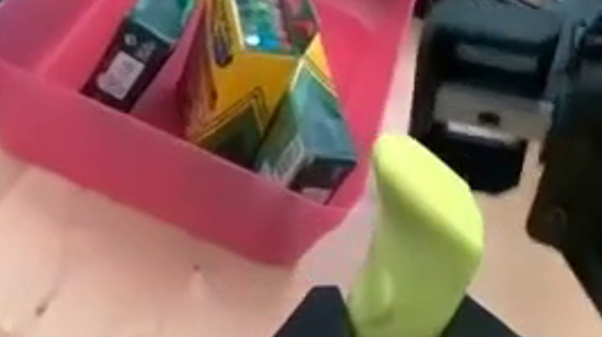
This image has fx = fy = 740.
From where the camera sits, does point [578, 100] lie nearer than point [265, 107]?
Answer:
yes
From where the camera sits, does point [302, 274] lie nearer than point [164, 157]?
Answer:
no
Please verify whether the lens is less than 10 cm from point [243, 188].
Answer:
no
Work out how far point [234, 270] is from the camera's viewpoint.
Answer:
around 36.5 cm
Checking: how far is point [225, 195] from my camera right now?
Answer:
around 33.5 cm
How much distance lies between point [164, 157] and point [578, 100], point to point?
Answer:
around 19.2 cm
